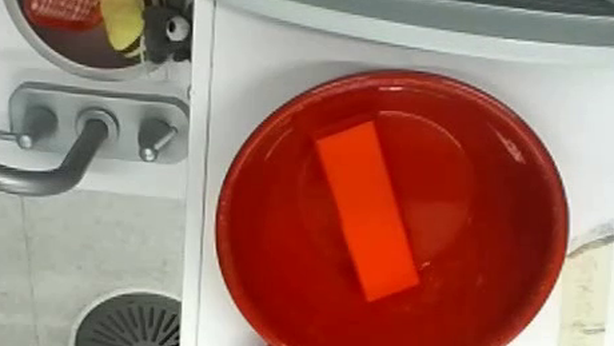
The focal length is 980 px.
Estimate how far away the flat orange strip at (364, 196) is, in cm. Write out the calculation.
True size ≈ 8.7 cm
Opposite edges: (343, 130), (395, 293)
Size in the image = √((395 - 343)² + (293 - 130)²) = 171 px
Distance = focal length · true size / size in the image = 980 · 8.7 / 171 = 49.9 cm
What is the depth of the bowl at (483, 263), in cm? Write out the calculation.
True size ≈ 15.7 cm
Opposite edges: (216, 227), (567, 227)
Size in the image = 567 - 216 = 351 px
Distance = focal length · true size / size in the image = 980 · 15.7 / 351 = 43.8 cm
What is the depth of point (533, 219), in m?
0.448
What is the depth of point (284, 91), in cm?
46.2
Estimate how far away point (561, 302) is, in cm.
51.8
